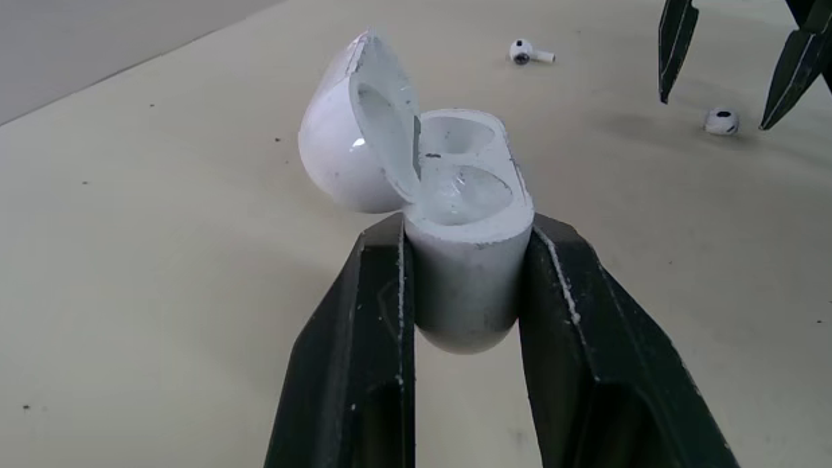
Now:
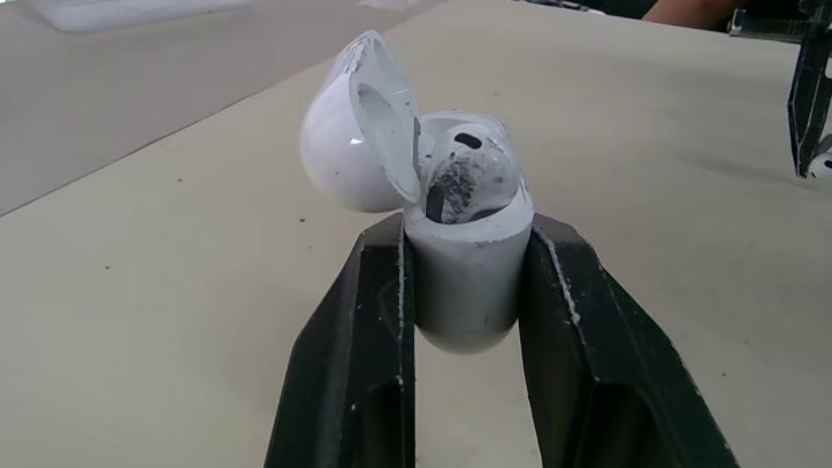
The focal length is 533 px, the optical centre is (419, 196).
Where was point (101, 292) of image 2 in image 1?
[82, 205]
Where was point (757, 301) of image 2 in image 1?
[693, 206]
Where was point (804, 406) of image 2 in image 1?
[727, 284]
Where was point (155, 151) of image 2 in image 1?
[122, 82]
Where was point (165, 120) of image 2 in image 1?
[130, 54]
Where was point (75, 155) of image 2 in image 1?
[40, 85]
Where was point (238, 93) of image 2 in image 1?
[202, 30]
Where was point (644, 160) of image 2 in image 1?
[597, 91]
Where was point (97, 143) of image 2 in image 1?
[61, 74]
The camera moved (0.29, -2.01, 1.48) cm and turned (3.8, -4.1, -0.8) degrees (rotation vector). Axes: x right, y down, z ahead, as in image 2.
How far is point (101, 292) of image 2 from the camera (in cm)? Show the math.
In image 1: (82, 205)
Lens distortion: small
Without the rotation = (82, 205) rotated by (-3.8, 4.1, 0.8) degrees = (132, 235)
Shift in y = 235 - 292 = -57 px
Pixels from centre = 235 - 196 = 39 px
Depth = (focal length × move down - pixels from centre × move ahead) / shift = (533 × (-2.01) - 39 × 1.48) / (-57) = (-1071.33 - 57.72) / (-57) = -1129.05 / (-57) = 19.8 cm
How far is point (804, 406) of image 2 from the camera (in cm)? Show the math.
In image 1: (727, 284)
Lens distortion: small
Without the rotation = (727, 284) rotated by (-3.8, 4.1, 0.8) degrees = (783, 331)
Shift in y = 331 - 406 = -75 px
Pixels from centre = 331 - 196 = 135 px
Depth = (focal length × move down - pixels from centre × move ahead) / shift = (533 × (-2.01) - 135 × 1.48) / (-75) = (-1071.33 - 199.8) / (-75) = -1271.13 / (-75) = 16.9 cm
